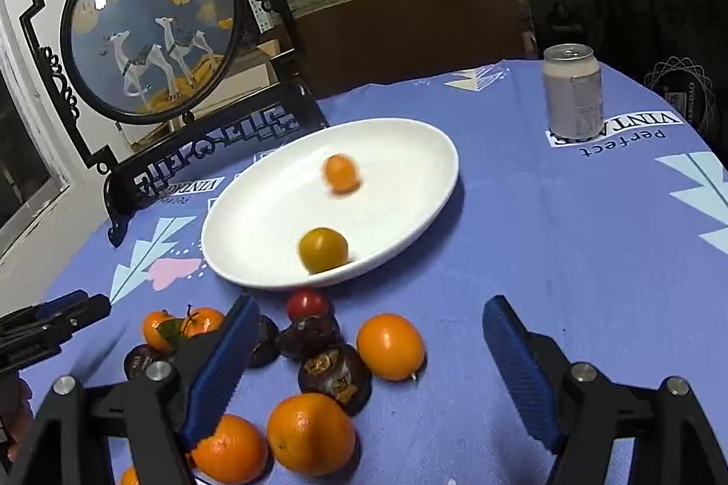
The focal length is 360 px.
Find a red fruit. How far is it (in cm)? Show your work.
Location: (307, 304)
Edge pixels: (286, 306), (328, 299)
Size in pixels = √((328 - 286)² + (306 - 299)²) = 43 px
Actual size ≈ 2.9 cm
Distance = focal length · actual size / size in pixels = 360 · 2.9 / 43 = 24.3 cm
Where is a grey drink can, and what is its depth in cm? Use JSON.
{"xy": [573, 91], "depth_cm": 29.1}
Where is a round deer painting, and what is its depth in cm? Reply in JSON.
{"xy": [149, 21], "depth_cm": 39.2}
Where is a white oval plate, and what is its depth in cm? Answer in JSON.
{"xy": [265, 237], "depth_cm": 34.1}
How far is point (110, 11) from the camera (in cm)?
36.2
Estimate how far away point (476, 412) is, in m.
0.159
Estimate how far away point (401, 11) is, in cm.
101.5
